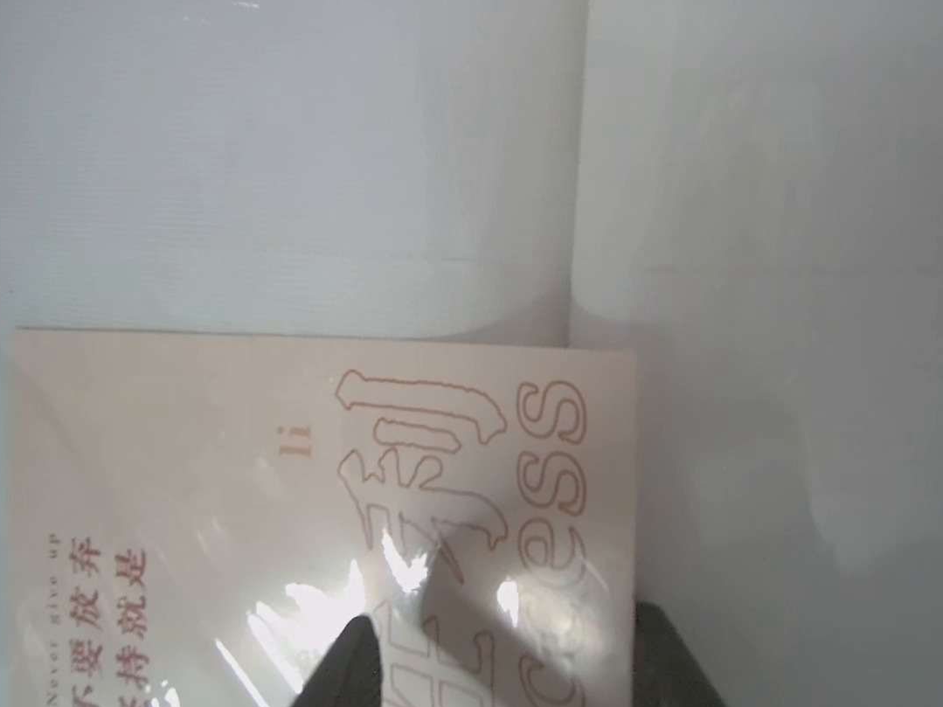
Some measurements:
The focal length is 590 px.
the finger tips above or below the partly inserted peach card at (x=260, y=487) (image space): Below
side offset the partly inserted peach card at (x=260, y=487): Left 2 inches
